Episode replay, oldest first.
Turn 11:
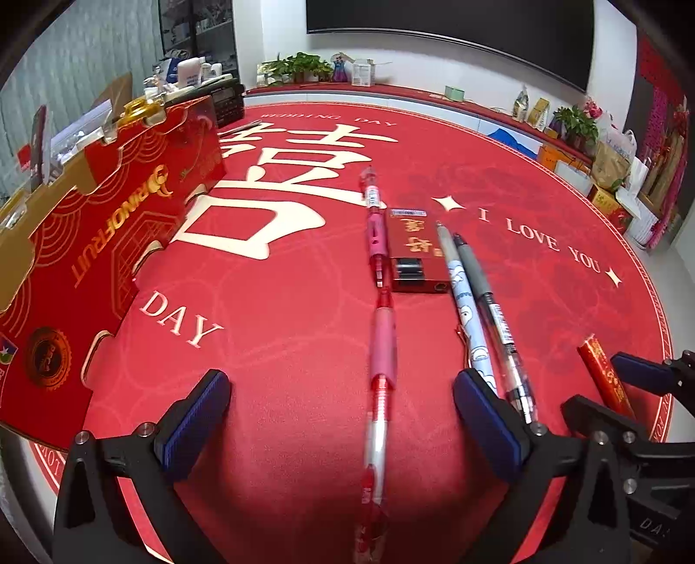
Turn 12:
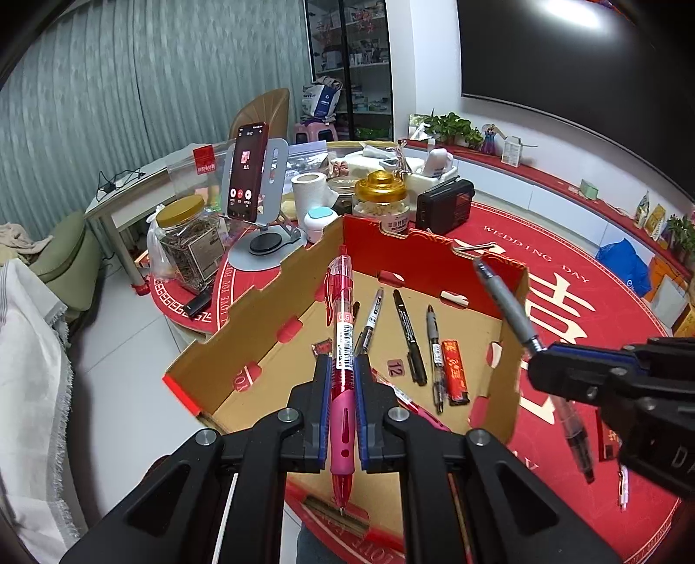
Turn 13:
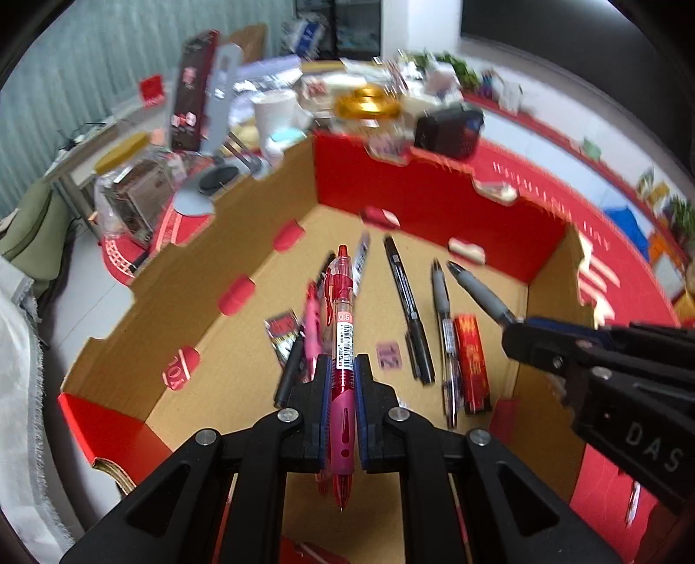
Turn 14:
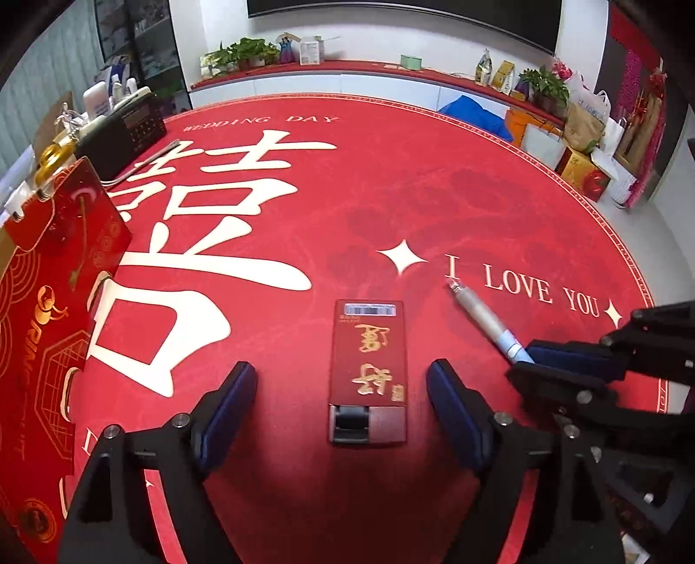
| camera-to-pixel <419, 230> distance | 17.1 cm |
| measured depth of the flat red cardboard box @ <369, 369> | 11.3 cm |
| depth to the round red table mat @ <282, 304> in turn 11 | 14.1 cm |
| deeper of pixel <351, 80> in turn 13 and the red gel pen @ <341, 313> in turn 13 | Pixel <351, 80> in turn 13 |
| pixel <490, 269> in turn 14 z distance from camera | 15.3 cm |
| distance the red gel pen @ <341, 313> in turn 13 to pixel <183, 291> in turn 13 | 11.3 cm |
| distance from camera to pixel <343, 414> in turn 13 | 10.1 cm |
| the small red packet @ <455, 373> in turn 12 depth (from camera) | 24.5 cm |
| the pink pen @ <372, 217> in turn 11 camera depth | 17.1 cm |
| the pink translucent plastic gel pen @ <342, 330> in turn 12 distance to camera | 13.0 cm |
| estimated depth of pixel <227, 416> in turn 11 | 10.3 cm |
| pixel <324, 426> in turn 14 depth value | 10.8 cm |
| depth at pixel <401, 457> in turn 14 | 10.0 cm |
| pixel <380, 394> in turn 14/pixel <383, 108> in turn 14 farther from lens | Pixel <383, 108> in turn 14 |
